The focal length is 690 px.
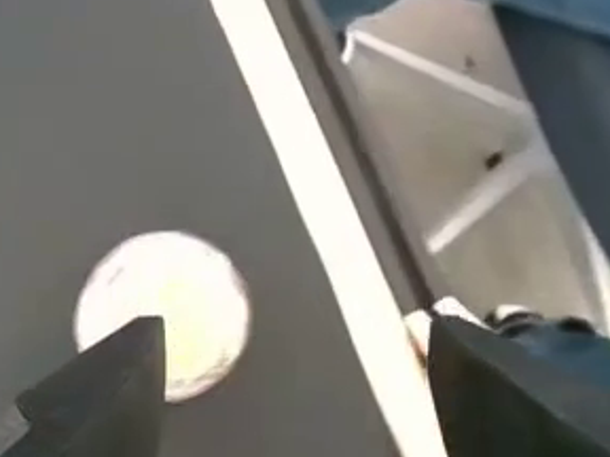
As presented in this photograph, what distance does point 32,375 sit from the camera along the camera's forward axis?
0.19 m

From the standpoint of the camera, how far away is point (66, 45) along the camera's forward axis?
216mm

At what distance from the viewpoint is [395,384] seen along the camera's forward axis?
0.736 feet

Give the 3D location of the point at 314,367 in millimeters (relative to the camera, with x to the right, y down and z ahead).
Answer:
(2, 44, 218)

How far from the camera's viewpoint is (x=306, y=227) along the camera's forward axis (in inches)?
9.00

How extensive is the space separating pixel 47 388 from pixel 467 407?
0.05 m

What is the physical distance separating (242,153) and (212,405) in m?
0.08

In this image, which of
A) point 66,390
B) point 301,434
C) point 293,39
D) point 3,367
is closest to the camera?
point 66,390

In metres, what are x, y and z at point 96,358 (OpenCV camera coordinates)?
(-0.026, 0.016, 0.084)

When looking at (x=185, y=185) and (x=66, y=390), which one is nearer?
(x=66, y=390)

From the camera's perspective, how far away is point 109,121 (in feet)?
0.71

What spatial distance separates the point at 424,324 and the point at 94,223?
0.366 feet

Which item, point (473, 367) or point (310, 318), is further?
point (310, 318)

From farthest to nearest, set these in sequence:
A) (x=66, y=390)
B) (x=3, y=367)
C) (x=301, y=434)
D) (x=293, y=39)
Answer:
(x=293, y=39) → (x=301, y=434) → (x=3, y=367) → (x=66, y=390)

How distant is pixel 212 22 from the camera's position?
9.26 inches

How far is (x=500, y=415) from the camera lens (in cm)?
8.3

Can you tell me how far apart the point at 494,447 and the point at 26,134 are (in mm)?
172

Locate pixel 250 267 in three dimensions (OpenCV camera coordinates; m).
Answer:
(-0.018, 0.013, 0.219)

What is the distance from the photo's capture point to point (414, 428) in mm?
223

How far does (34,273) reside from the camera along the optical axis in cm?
19.6
